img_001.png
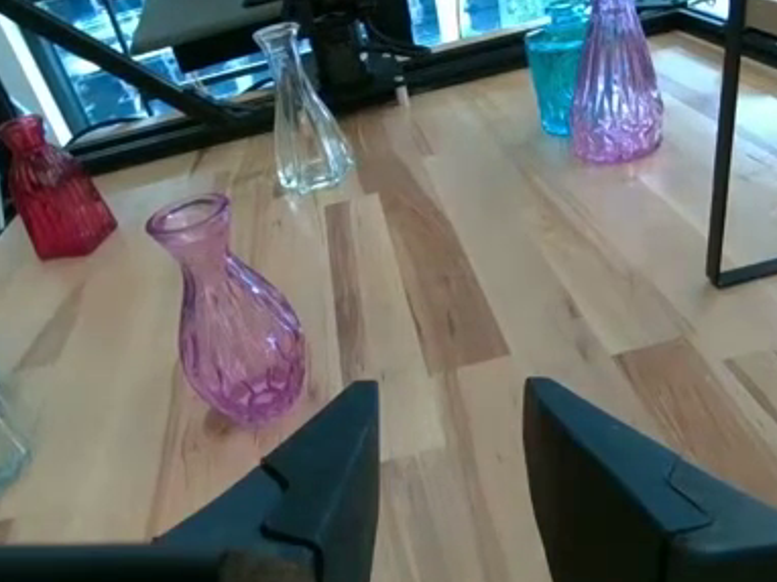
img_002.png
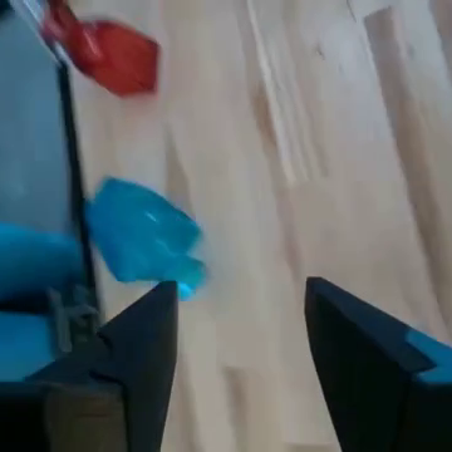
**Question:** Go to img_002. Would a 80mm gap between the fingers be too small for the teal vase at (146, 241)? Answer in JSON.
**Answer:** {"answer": true}

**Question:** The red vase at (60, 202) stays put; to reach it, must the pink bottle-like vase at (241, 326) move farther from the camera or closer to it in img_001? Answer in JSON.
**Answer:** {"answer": "farther"}

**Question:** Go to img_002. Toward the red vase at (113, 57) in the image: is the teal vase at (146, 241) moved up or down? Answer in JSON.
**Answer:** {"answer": "up"}

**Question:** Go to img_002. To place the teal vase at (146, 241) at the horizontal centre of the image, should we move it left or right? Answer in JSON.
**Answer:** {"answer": "right"}

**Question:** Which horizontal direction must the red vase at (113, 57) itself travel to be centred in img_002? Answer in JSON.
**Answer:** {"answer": "right"}

